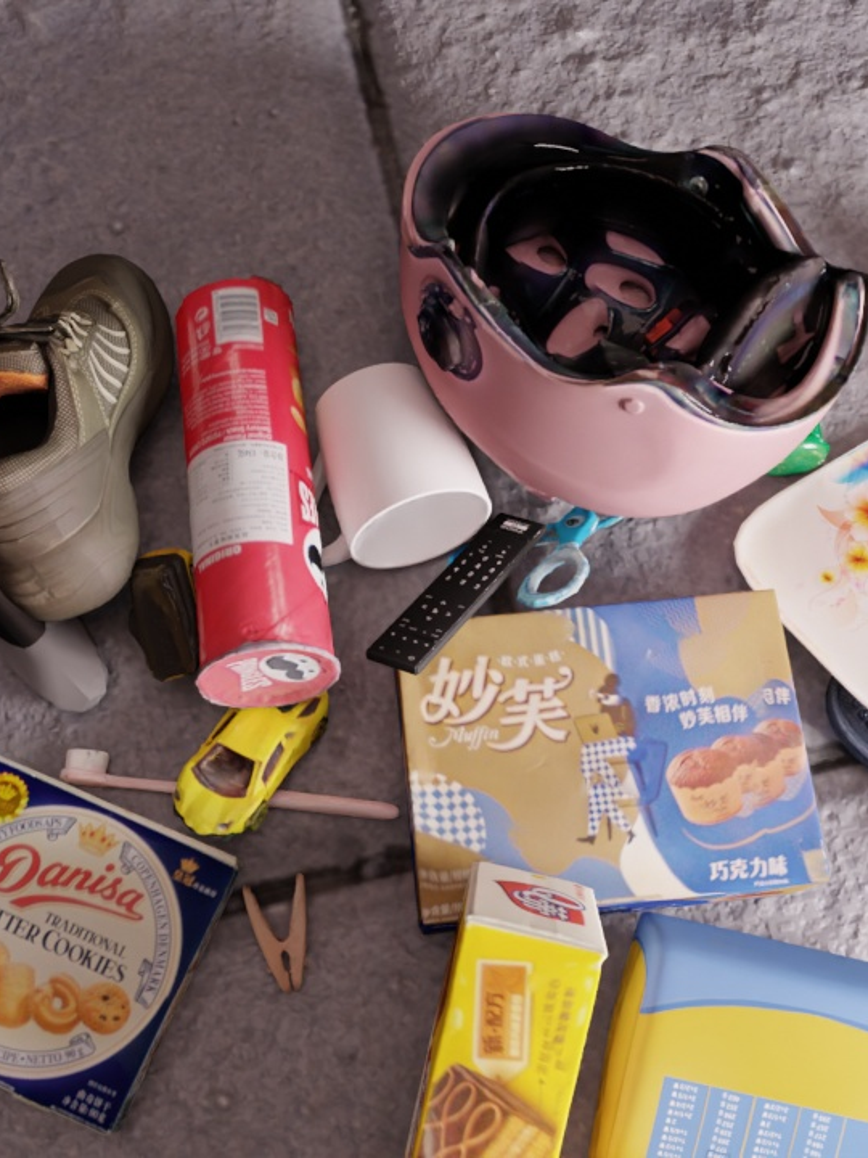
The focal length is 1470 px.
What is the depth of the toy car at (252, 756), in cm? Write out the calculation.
Opposite edges: (320, 695), (222, 837)
True size ≈ 9.0 cm
Apparent size = √((320 - 222)² + (837 - 695)²) = 173 px
Distance = focal length · true size / apparent size = 1470 · 9.0 / 173 = 76.5 cm
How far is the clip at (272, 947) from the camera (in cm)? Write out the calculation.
Opposite edges: (300, 874), (288, 992)
True size ≈ 6.1 cm
Apparent size = √((300 - 288)² + (992 - 874)²) = 119 px
Distance = focal length · true size / apparent size = 1470 · 6.1 / 119 = 75.4 cm
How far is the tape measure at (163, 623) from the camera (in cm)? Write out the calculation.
Opposite edges: (156, 550), (167, 681)
True size ≈ 7.1 cm
Apparent size = √((167 - 156)² + (681 - 550)²) = 131 px
Distance = focal length · true size / apparent size = 1470 · 7.1 / 131 = 79.7 cm
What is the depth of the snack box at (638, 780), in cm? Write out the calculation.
Opposite edges: (408, 783), (807, 742)
True size ≈ 20.9 cm
Apparent size = √((807 - 408)² + (783 - 742)²) = 401 px
Distance = focal length · true size / apparent size = 1470 · 20.9 / 401 = 76.6 cm
